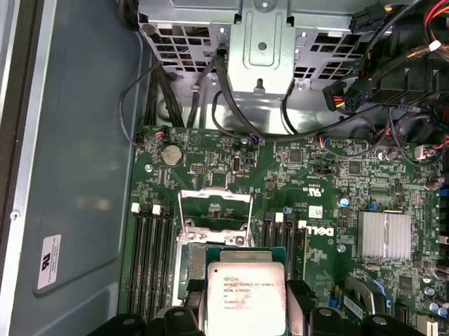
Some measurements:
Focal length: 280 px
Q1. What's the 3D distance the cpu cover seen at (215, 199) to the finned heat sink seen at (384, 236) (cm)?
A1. 16.0 cm

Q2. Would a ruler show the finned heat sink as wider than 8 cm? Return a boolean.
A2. False

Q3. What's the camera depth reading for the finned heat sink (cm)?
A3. 25.2 cm

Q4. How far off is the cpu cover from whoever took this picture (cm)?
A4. 27.5 cm

